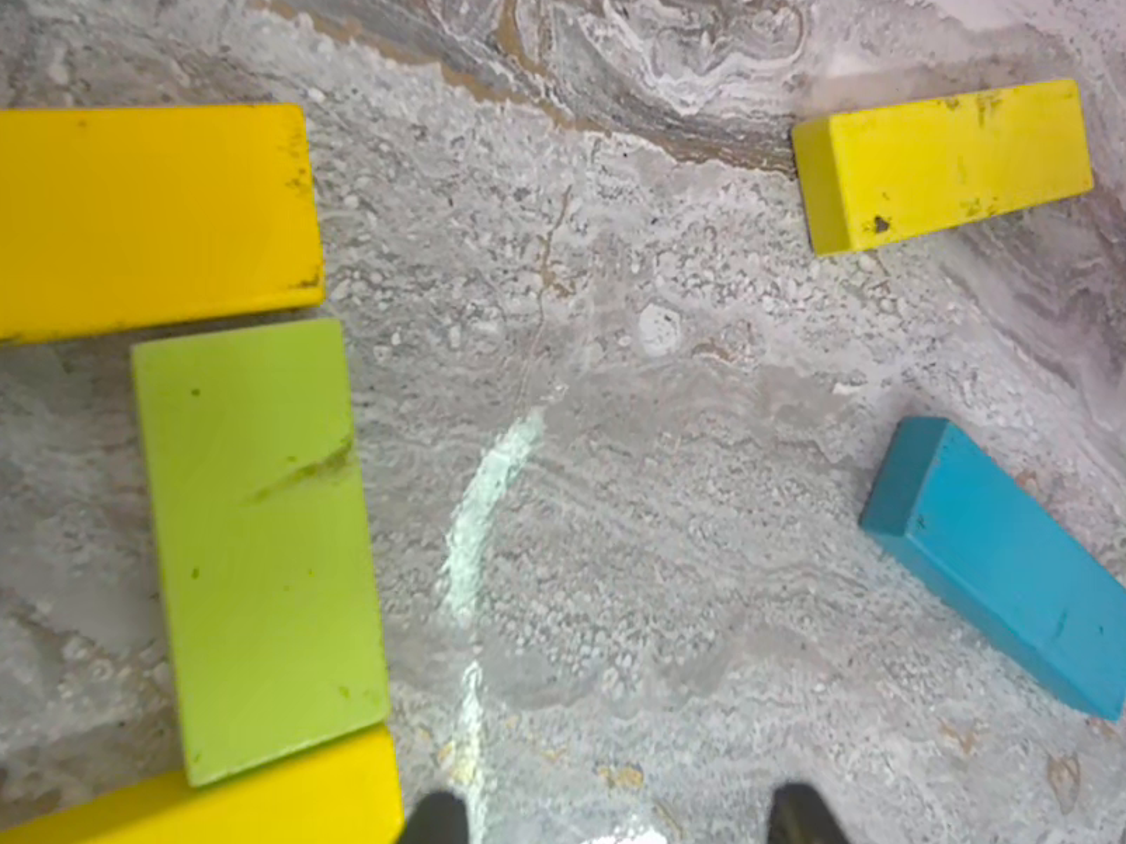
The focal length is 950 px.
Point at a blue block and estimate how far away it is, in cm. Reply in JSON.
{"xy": [955, 517], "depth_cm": 21.6}
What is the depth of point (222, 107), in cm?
14.3
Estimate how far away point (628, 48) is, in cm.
19.7
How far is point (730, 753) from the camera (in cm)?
19.9
